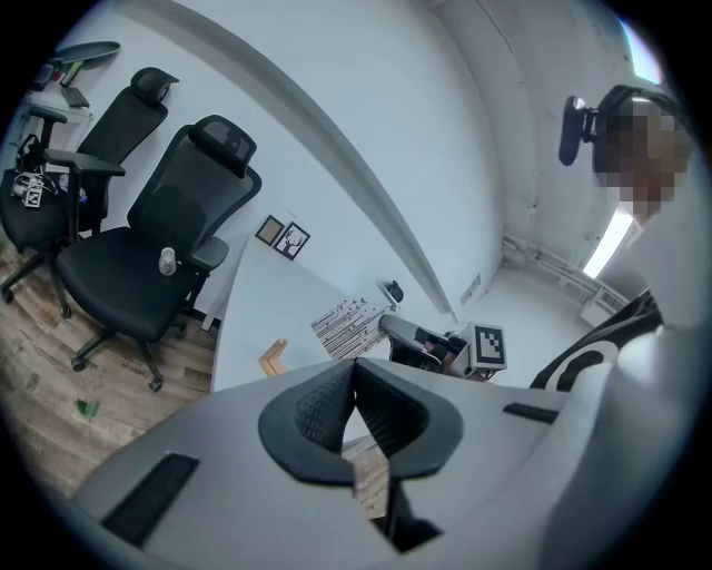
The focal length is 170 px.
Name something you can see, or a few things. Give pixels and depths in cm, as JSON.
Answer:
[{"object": "holder", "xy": [273, 357], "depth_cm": 27.6}]

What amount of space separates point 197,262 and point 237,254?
57.8 centimetres

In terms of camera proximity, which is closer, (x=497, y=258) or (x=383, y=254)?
(x=383, y=254)

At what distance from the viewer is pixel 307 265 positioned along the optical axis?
1.122 meters

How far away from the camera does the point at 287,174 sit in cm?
80.5

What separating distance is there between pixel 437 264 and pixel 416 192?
30.88 inches

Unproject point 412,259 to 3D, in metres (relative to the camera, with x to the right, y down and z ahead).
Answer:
(0.575, -0.216, 1.598)

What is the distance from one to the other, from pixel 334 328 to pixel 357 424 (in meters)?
0.231

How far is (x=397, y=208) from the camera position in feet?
3.497

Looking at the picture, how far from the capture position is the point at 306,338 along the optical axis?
0.455 m

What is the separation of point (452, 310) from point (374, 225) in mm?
1914

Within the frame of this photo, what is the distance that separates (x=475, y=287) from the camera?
2397 mm

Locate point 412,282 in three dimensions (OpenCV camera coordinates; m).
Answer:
(0.634, 0.004, 1.768)

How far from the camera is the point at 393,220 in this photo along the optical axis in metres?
1.250

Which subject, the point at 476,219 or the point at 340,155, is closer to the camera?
the point at 340,155

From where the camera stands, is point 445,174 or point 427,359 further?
point 445,174

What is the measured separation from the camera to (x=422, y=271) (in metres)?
1.752

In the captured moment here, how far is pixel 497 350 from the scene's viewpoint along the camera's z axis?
0.176 metres
